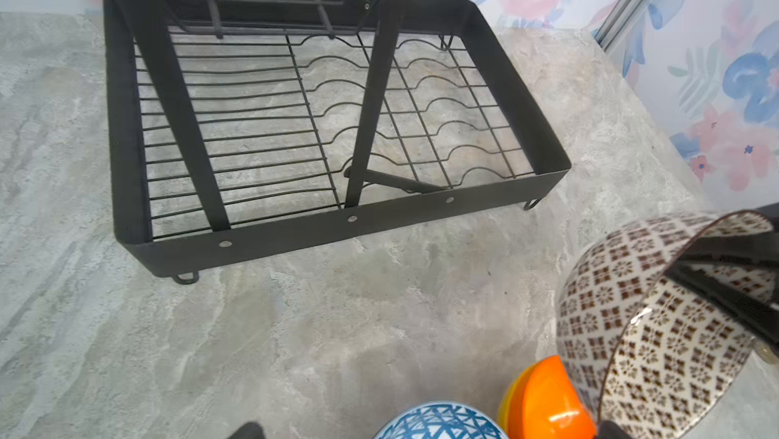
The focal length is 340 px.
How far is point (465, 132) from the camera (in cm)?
44.2
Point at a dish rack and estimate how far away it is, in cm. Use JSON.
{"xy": [322, 110], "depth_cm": 39.2}
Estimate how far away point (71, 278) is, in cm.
26.1
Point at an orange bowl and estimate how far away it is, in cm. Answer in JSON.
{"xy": [550, 431], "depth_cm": 27.0}
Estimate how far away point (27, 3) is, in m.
0.34
